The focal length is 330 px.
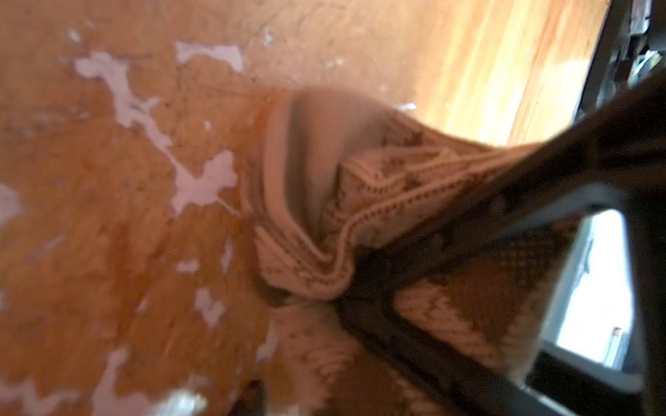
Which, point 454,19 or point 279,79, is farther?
point 454,19

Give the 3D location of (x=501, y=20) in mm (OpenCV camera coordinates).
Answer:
(74, -77, 144)

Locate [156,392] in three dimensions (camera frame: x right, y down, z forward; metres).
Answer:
(-0.042, 0.041, 0.078)

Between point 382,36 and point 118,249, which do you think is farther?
point 382,36

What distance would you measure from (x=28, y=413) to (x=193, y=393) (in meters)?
0.032

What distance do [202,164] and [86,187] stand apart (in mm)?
22

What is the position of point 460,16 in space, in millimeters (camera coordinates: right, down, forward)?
(49, -69, 127)

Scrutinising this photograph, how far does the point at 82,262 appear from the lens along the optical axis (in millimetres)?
65

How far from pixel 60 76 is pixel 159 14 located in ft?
0.070

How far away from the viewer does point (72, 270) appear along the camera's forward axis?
6.5cm

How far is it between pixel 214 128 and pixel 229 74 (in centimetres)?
1.2

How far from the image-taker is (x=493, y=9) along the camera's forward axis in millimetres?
139

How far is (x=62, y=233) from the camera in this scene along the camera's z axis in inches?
2.48

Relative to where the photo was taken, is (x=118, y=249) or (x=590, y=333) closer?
(x=118, y=249)

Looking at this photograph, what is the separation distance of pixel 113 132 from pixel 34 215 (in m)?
0.019

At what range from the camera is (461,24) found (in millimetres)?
127

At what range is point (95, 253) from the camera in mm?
67

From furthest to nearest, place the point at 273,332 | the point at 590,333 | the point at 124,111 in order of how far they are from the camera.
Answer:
the point at 590,333 > the point at 273,332 > the point at 124,111

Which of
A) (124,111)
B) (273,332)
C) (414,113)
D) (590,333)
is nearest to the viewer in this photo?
(124,111)

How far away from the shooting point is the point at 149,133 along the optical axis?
69 mm

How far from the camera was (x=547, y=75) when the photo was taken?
0.597 ft

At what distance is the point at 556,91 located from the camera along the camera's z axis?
0.632 feet

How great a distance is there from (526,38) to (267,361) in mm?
178
